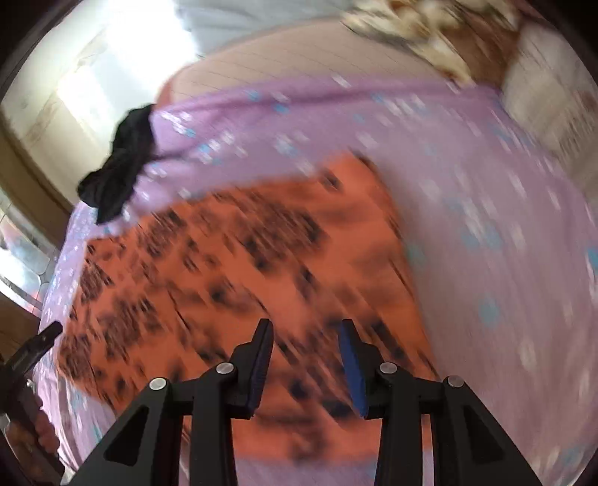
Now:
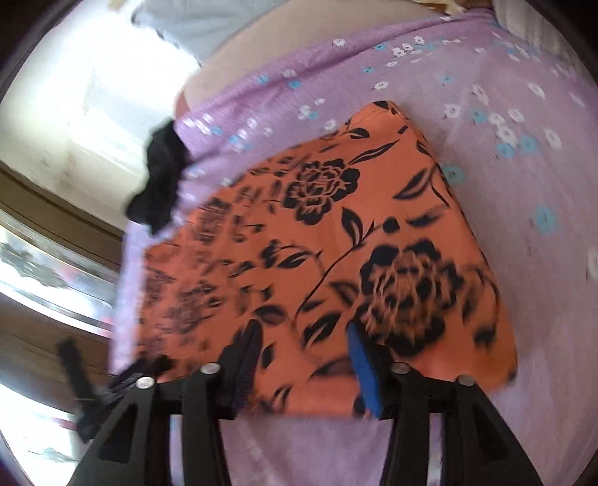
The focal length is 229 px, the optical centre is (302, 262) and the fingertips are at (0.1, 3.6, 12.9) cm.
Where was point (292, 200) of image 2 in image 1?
[251, 242]
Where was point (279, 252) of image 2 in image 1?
[228, 294]
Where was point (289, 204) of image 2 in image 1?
[248, 246]
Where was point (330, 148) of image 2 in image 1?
[300, 195]
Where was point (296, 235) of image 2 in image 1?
[249, 281]
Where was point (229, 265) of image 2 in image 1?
[174, 291]
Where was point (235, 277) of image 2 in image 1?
[179, 306]
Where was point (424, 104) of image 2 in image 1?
[403, 172]
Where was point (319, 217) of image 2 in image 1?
[277, 269]
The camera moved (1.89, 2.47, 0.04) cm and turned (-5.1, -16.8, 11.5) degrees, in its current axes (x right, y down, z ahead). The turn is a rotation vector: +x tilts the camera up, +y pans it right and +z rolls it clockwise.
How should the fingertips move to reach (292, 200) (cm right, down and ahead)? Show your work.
Match in image 1: (251, 242)
Lens distortion: small
Without the rotation = (251, 242) rotated by (5.1, 16.8, -11.5) degrees = (313, 226)
Parallax in y = 226 - 200 = 26 px
Pixels from centre = 226 - 262 = -36 px
Depth = (focal length × move down - pixels from centre × move ahead) / parallax = (229 × 2.47 - (-36) × 0.04) / 26 = (565.63 - (-1.44)) / 26 = 567.07 / 26 = 21.8 cm
Right of the camera = (x - centre x) × depth / focal length = (292 - 302) × 21.8 / 229 = -1.0 cm
Down from the camera = (y - centre y) × depth / focal length = (200 - 262) × 21.8 / 229 = -5.9 cm
From the fingertips = (right, down, depth) - fingertips = (-1.0, -5.9, 21.8) - (0.1, 3.6, 12.9) = (-1.1, -9.5, 8.9) cm
Between the fingers? no
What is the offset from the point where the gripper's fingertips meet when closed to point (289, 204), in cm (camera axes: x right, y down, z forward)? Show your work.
Match in image 1: (248, 246)
Lens distortion: small
Without the rotation = (248, 246) rotated by (5.1, 16.8, -11.5) degrees = (311, 230)
Parallax in y = 230 - 204 = 26 px
Pixels from centre = 230 - 262 = -32 px
Depth = (focal length × move down - pixels from centre × move ahead) / parallax = (229 × 2.47 - (-32) × 0.04) / 26 = (565.63 - (-1.28)) / 26 = 566.91 / 26 = 21.8 cm
Right of the camera = (x - centre x) × depth / focal length = (289 - 302) × 21.8 / 229 = -1.2 cm
Down from the camera = (y - centre y) × depth / focal length = (204 - 262) × 21.8 / 229 = -5.5 cm
From the fingertips = (right, down, depth) - fingertips = (-1.2, -5.5, 21.8) - (0.1, 3.6, 12.9) = (-1.3, -9.1, 8.9) cm
Between the fingers? no
